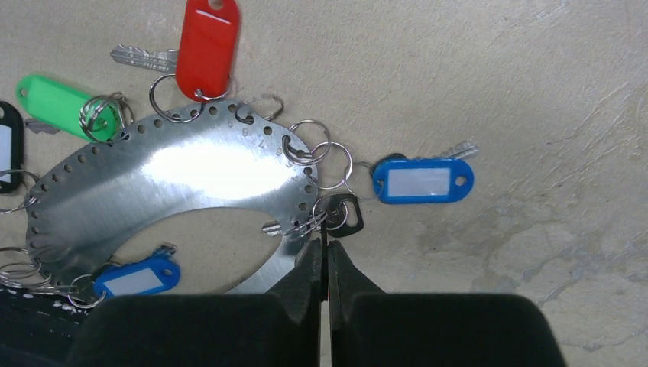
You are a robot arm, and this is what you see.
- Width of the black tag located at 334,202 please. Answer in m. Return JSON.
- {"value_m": 0.017}
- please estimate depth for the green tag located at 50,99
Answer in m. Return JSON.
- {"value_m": 0.155}
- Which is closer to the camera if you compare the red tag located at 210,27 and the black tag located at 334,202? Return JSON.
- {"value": "red tag"}
